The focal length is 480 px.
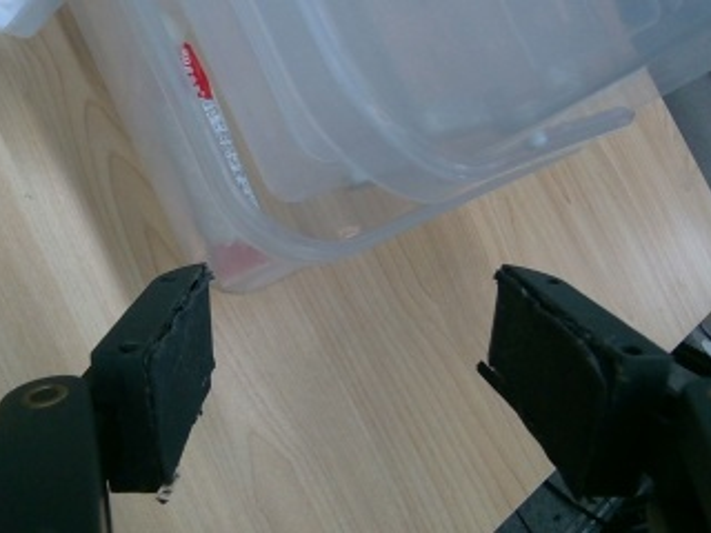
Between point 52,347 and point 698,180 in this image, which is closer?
point 52,347

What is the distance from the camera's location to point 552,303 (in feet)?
0.284

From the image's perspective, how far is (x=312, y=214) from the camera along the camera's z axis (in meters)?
0.265

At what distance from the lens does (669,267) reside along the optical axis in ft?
1.361

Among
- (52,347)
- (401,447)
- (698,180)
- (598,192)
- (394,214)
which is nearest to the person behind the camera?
(52,347)

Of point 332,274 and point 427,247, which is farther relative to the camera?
point 427,247

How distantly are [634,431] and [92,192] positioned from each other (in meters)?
0.219

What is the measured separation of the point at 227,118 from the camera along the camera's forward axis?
24.4 centimetres

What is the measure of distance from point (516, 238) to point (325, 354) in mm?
166

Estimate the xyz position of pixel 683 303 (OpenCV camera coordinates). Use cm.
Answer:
(26.2, 2.9, 41.2)

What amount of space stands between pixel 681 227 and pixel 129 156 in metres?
0.440

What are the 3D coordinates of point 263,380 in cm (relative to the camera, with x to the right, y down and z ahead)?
(-4.5, 5.5, 22.9)

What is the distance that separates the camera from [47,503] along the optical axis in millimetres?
46

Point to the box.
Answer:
(396, 92)

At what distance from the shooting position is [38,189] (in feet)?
0.655

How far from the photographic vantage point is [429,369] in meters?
0.279

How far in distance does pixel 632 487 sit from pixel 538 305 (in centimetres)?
3.1

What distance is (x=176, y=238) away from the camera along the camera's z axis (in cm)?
22.5
